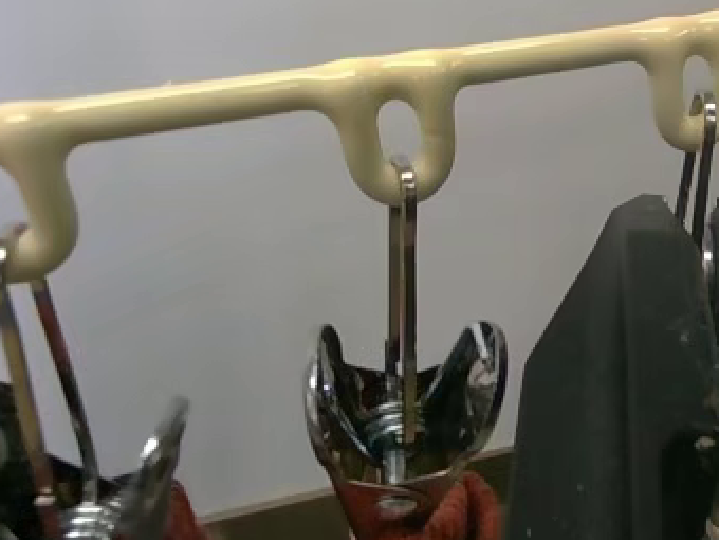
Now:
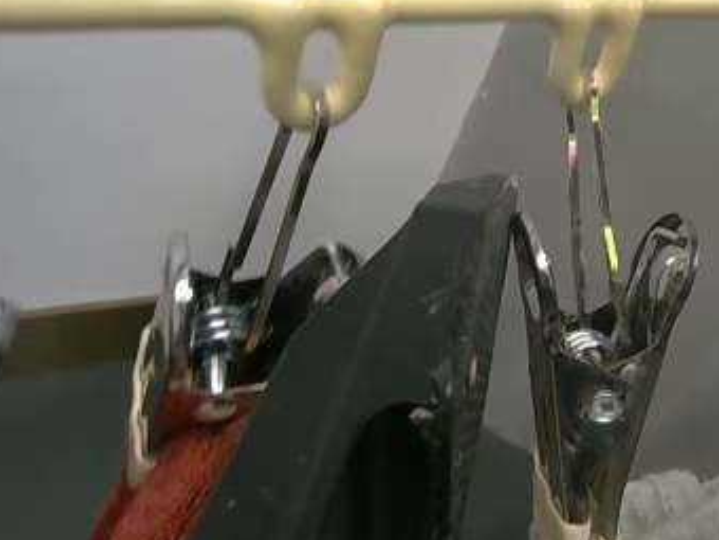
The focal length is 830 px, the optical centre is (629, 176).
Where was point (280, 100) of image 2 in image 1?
moved
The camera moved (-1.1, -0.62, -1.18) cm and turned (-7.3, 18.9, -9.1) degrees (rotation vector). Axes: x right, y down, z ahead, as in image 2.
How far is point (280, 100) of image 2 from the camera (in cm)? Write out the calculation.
In image 1: it moved, so can't triangulate
Depth by eye ≈ 11.7 cm
